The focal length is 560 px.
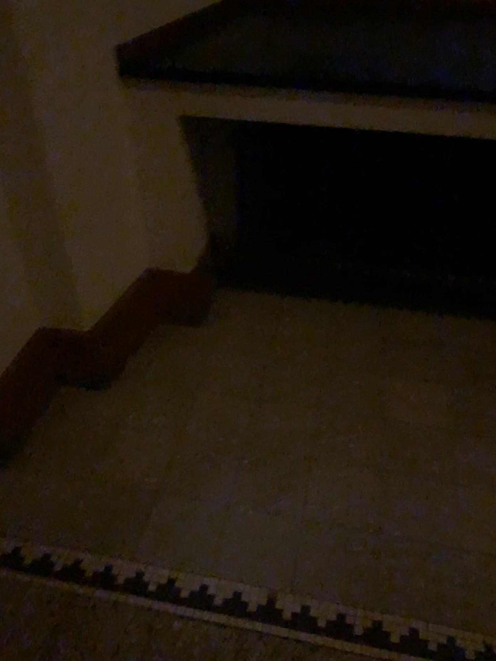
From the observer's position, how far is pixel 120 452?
5.44 ft

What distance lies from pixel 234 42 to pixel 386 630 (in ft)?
6.72

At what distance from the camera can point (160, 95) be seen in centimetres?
164

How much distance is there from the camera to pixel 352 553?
1.42 m

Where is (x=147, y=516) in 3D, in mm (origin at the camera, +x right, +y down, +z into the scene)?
(-267, 491, 1497)

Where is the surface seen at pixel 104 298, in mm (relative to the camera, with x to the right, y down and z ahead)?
(-462, -104, 1809)

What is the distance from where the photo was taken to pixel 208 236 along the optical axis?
211cm

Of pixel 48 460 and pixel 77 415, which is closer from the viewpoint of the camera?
pixel 48 460

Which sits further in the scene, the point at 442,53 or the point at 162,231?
the point at 442,53

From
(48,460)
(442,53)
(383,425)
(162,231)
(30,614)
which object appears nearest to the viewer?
(30,614)

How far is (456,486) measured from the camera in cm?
158

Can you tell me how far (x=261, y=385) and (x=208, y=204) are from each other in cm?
69

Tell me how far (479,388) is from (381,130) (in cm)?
91

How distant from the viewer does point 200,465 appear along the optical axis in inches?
64.1

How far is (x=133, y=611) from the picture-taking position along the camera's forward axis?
131 cm

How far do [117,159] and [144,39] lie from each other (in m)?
0.35

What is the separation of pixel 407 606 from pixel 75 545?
823 mm

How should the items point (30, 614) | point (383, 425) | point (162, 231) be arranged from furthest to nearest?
point (162, 231)
point (383, 425)
point (30, 614)

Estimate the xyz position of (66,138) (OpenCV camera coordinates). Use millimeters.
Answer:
(-463, -492, 1432)

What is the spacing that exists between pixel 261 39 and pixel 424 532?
2.02m

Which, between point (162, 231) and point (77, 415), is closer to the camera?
point (77, 415)

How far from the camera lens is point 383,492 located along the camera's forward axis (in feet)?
5.13

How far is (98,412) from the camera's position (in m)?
1.78
